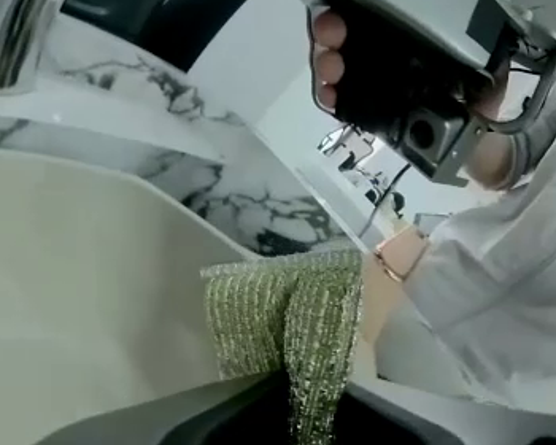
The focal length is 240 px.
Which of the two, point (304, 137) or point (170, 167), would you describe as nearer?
point (170, 167)

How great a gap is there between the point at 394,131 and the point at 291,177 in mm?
99

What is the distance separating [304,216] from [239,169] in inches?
3.36

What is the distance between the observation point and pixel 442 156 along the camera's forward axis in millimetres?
125

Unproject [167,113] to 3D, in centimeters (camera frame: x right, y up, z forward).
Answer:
(-11.6, 11.5, 23.8)

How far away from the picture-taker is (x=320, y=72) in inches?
4.11

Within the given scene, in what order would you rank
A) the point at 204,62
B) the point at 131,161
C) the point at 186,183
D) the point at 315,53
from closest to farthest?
the point at 315,53 < the point at 131,161 < the point at 186,183 < the point at 204,62

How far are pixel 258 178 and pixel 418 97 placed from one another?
0.152 metres

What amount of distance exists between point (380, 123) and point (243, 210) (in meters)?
0.149

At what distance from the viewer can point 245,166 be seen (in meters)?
0.239

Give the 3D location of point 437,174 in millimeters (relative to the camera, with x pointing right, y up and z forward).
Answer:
(98, 33, 132)

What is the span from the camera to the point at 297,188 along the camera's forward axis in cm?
21.3

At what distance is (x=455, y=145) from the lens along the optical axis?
0.119m

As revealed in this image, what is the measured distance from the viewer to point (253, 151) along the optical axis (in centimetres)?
23.6

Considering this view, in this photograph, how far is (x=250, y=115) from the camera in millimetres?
396

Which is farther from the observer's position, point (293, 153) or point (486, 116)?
point (293, 153)

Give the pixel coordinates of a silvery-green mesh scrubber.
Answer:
(294, 315)

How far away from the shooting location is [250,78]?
0.401 meters

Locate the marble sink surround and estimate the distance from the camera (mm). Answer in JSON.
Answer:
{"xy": [194, 107], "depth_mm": 257}
